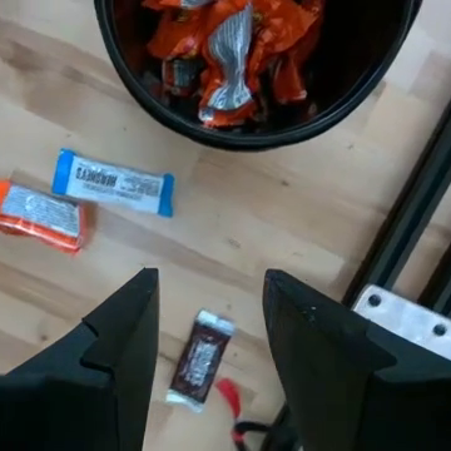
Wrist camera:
Input: left/right + up/down from the gripper axis to the orange-wrapped candy seen at <290, 89>
Output: right by 2.2 inches and up by 1.7 inches
Input: Tool tip moves 11 inches along its heading. Still short of the orange-wrapped candy seen at <290, 89> afterwards? (yes/no)
Output: no
